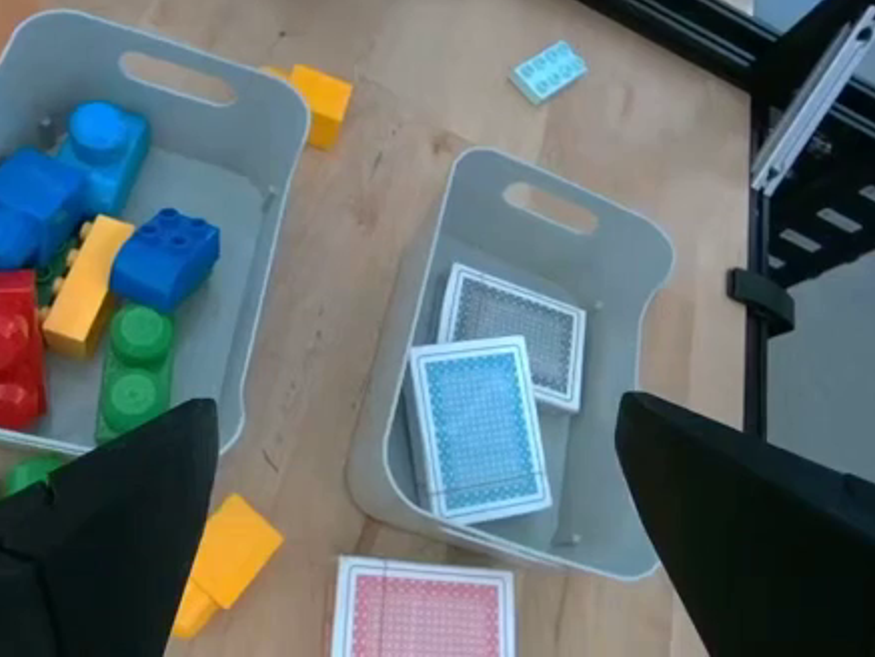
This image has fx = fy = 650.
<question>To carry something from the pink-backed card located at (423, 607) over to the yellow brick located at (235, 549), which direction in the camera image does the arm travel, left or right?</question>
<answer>left</answer>
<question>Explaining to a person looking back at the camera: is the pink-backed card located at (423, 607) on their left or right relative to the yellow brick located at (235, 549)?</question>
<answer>left</answer>
